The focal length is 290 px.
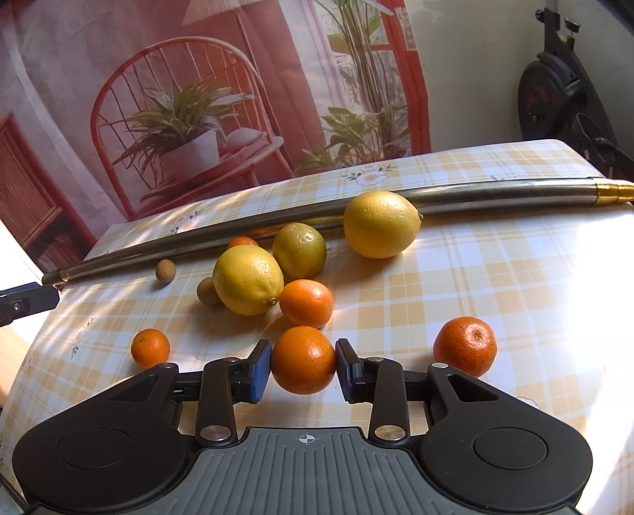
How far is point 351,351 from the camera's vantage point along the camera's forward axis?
12.3 cm

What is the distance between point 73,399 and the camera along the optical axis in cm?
24.1

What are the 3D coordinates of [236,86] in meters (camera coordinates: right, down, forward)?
(-0.153, -0.431, 0.559)

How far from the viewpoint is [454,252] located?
0.738 feet

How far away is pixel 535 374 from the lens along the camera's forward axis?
5.36 inches

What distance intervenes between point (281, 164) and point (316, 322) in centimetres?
61.2

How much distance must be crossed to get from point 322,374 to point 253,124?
662 millimetres

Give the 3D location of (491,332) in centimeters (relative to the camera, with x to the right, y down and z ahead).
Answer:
(10.9, 3.2, 14.5)

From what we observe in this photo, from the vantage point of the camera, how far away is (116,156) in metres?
0.529

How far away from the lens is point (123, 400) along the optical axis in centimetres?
6.7

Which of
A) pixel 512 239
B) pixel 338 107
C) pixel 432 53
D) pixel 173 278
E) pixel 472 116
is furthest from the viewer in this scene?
pixel 472 116

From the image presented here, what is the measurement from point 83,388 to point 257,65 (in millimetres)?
696

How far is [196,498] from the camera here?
3.8 cm

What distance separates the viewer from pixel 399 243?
221mm

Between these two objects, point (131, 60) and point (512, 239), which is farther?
point (131, 60)

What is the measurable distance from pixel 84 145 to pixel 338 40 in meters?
0.657

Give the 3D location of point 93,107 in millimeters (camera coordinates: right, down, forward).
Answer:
(-454, -364, 436)

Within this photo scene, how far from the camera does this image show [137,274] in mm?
370

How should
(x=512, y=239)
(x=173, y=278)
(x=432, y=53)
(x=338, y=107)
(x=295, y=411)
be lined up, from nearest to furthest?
(x=295, y=411)
(x=512, y=239)
(x=173, y=278)
(x=338, y=107)
(x=432, y=53)

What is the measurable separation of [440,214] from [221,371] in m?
0.240

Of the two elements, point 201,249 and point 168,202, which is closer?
point 201,249

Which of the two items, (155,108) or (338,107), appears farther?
(338,107)

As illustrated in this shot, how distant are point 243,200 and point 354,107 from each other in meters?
0.504
